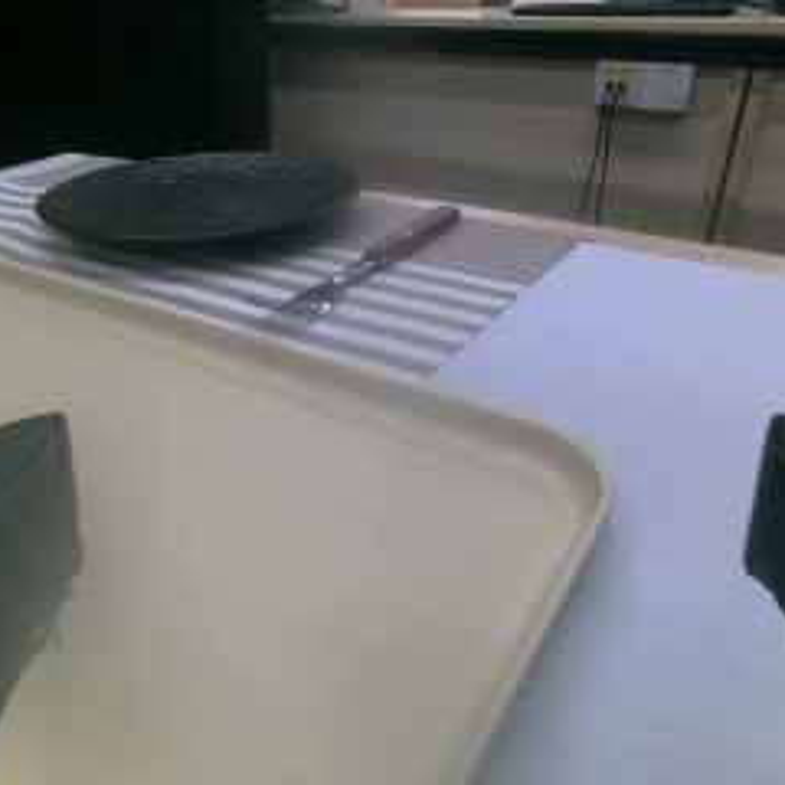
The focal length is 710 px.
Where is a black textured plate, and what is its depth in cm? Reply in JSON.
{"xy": [217, 197], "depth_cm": 49.5}
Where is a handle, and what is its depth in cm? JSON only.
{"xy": [439, 220], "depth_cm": 43.6}
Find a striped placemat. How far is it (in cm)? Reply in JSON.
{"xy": [410, 315], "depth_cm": 33.9}
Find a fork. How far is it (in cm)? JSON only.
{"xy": [309, 302], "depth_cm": 35.3}
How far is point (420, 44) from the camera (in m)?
1.48
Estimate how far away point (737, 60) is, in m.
1.22
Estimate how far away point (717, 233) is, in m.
1.39
